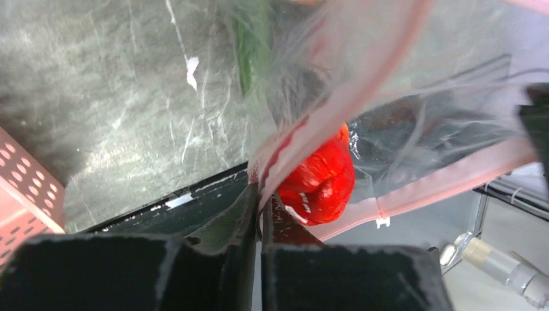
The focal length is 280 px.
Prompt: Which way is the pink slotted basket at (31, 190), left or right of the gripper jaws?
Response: left

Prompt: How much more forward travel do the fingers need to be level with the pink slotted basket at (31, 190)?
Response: ~2.6cm

